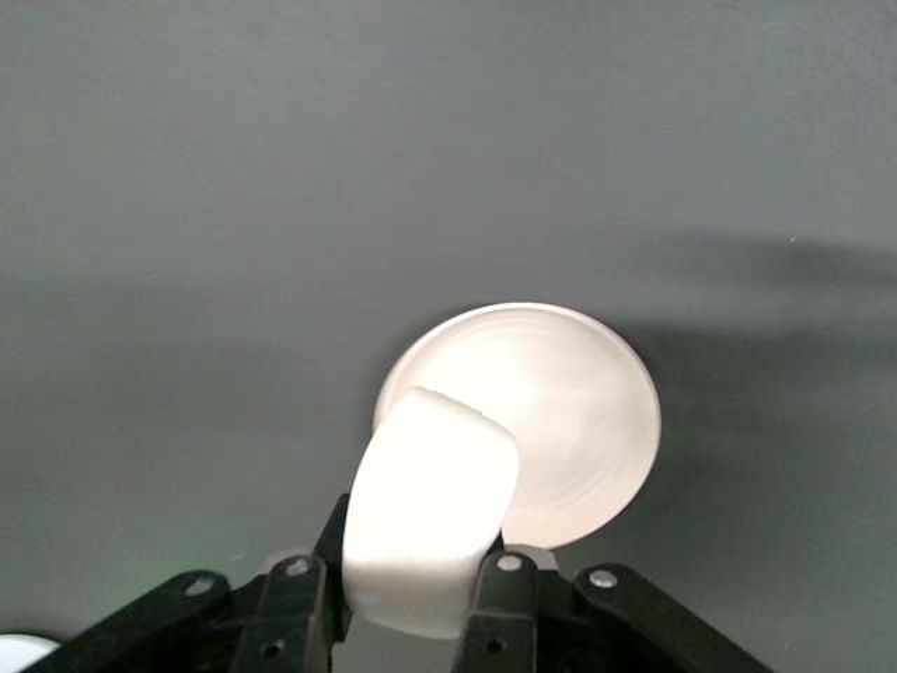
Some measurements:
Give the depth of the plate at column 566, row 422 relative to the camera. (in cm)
Around 39.6 cm.
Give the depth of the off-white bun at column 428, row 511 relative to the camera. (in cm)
Around 11.9 cm.
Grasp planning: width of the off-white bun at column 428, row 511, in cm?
Around 3.6 cm across.
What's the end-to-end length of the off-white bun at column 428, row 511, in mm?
It's 56 mm long.
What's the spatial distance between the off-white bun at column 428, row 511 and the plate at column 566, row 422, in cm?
29.2 cm
